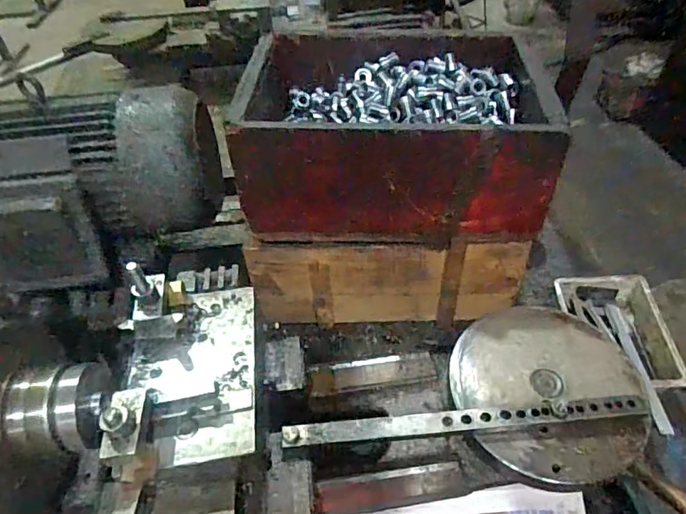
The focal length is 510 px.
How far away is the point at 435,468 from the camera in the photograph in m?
0.47

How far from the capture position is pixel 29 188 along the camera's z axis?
59.2 cm

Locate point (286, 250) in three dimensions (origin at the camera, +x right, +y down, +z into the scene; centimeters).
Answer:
(-7.0, -0.8, 64.3)

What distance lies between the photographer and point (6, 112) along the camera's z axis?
65.1 centimetres

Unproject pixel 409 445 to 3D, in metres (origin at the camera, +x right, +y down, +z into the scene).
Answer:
(0.066, 0.187, 0.506)

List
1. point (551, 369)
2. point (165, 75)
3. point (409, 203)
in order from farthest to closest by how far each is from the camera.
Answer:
point (165, 75), point (409, 203), point (551, 369)

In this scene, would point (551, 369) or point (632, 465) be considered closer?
point (632, 465)

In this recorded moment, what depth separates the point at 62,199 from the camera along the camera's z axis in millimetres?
595

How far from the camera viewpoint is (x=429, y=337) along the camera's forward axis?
71.7 centimetres

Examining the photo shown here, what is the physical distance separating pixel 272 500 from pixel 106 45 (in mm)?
1083

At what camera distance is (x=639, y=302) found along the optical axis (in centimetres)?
69.8

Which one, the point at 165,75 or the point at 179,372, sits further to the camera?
the point at 165,75

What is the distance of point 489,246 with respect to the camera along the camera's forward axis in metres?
0.61

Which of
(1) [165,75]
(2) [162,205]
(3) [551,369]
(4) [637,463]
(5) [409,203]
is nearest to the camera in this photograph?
(4) [637,463]

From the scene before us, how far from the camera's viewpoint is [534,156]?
1.749 feet

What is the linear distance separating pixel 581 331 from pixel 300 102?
0.44m

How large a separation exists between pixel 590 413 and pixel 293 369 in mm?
292

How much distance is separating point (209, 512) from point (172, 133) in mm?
428

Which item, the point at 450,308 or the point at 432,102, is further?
the point at 450,308

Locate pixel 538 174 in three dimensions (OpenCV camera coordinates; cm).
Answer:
(21.4, -9.0, 54.9)

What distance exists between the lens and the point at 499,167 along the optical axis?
534 millimetres

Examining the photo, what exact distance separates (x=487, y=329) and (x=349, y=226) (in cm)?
19.5

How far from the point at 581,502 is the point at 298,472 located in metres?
0.31
